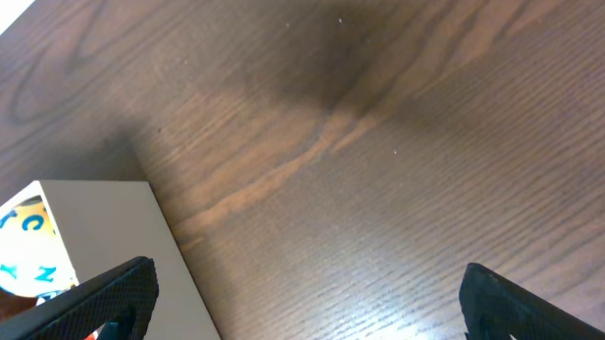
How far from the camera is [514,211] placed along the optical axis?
8.65 inches

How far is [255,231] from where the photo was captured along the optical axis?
0.896 ft

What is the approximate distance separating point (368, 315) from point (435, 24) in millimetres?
229

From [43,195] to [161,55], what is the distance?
0.552ft

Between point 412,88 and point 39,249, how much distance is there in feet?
0.98

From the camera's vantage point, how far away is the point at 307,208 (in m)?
0.26

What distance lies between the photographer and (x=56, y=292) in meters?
0.24

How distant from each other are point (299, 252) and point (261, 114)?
0.12 m

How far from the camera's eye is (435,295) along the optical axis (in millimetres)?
231

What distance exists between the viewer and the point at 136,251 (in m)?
0.25

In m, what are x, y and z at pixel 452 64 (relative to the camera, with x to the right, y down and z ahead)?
(0.112, -0.079, 0.236)

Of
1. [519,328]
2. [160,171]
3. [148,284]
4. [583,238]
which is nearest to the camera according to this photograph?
[519,328]

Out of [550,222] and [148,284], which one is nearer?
[148,284]

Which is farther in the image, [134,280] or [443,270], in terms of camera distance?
[443,270]

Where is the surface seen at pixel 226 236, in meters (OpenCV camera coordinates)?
(-0.067, 0.059, 0.281)

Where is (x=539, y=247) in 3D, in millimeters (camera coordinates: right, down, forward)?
(162, 53, 214)

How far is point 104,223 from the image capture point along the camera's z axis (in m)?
0.23

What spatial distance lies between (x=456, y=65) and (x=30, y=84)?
44.1 cm

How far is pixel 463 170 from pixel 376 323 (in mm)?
132

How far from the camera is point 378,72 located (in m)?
0.25

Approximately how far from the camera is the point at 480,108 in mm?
229

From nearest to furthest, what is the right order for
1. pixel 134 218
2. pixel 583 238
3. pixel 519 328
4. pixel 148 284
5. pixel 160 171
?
pixel 519 328, pixel 148 284, pixel 583 238, pixel 134 218, pixel 160 171
